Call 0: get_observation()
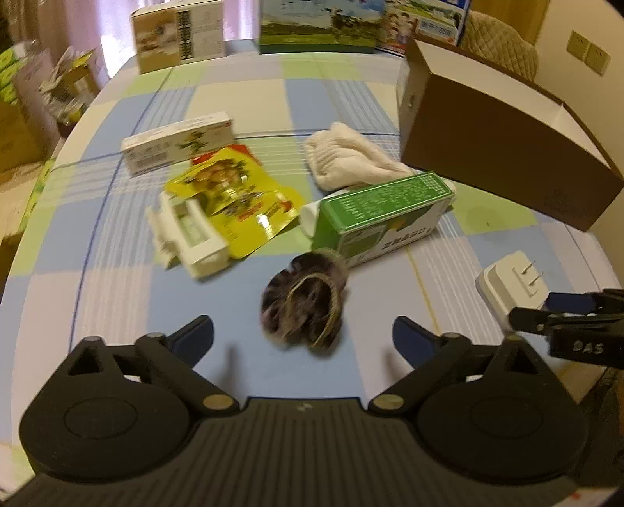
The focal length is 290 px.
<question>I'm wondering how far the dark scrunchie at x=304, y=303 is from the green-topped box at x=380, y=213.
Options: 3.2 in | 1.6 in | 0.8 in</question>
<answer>3.2 in</answer>
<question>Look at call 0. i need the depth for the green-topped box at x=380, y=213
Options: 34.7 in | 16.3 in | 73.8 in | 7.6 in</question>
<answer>7.6 in</answer>
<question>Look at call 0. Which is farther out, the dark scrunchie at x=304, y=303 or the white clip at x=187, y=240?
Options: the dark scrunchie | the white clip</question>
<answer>the white clip</answer>
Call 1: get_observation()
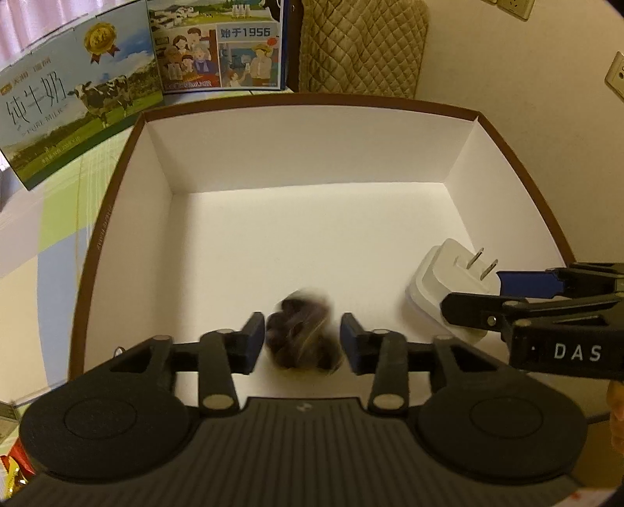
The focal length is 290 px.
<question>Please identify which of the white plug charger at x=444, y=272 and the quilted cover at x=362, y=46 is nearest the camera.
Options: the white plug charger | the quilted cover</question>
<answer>the white plug charger</answer>
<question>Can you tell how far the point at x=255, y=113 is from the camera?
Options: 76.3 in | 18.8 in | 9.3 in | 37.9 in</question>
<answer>9.3 in</answer>
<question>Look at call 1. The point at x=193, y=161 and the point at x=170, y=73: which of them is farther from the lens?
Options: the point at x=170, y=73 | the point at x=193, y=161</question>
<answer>the point at x=170, y=73</answer>
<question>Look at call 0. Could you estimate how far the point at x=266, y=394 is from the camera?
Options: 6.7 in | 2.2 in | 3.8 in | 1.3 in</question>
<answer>6.7 in</answer>
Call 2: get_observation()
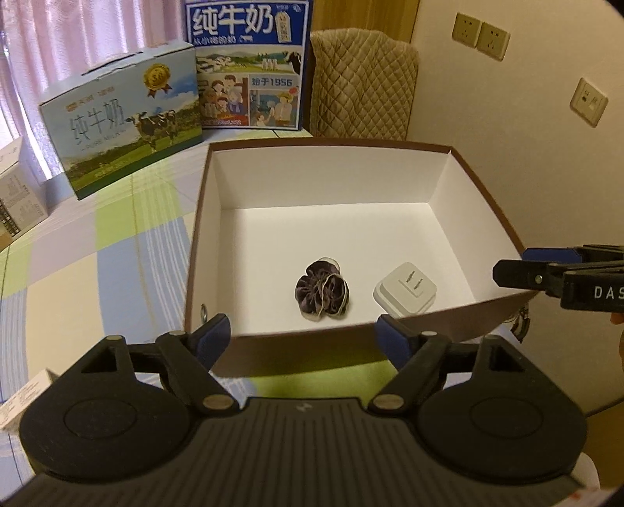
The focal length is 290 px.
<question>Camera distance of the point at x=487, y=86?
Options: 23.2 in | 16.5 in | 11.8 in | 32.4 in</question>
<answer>23.2 in</answer>
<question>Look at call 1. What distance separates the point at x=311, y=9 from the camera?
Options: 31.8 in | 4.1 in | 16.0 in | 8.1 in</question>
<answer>16.0 in</answer>
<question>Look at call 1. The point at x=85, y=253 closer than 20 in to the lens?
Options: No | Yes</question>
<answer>Yes</answer>
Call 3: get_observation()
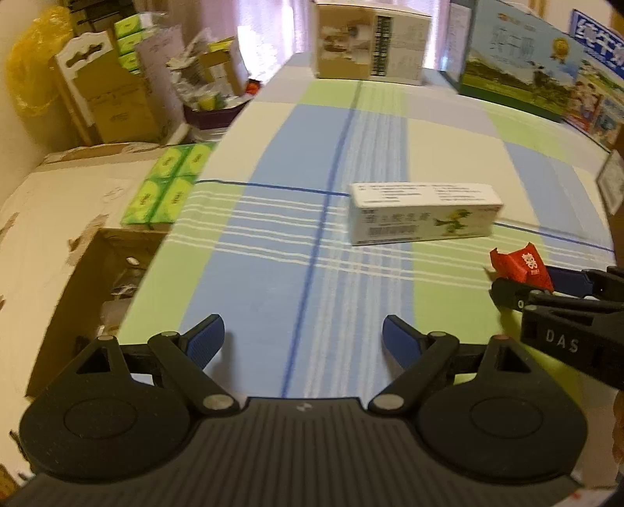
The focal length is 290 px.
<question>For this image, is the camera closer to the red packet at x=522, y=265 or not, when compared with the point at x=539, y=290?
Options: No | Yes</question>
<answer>No</answer>
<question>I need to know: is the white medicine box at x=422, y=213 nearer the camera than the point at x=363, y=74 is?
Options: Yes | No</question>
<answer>Yes</answer>
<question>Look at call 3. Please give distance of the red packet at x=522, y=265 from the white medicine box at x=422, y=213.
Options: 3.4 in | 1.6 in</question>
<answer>3.4 in</answer>
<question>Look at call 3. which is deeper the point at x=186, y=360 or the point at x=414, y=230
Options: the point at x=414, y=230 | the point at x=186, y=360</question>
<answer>the point at x=414, y=230</answer>
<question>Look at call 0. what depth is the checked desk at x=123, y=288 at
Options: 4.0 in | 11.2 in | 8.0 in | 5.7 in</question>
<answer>8.0 in</answer>
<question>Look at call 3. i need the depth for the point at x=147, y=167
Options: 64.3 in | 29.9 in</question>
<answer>29.9 in</answer>
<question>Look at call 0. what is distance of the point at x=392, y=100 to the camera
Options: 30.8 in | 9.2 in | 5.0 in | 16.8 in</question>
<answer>16.8 in</answer>
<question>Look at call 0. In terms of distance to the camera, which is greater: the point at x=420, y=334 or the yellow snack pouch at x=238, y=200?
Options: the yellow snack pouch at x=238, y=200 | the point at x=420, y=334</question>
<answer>the yellow snack pouch at x=238, y=200</answer>
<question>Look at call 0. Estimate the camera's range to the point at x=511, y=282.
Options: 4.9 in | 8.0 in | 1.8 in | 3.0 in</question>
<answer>8.0 in</answer>
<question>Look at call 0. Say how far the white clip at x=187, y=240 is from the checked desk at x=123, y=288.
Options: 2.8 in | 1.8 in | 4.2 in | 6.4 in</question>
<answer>2.8 in</answer>
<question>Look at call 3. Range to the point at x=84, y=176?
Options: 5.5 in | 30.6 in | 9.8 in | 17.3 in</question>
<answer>30.6 in</answer>
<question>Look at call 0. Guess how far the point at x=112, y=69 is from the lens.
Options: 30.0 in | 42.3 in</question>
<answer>42.3 in</answer>
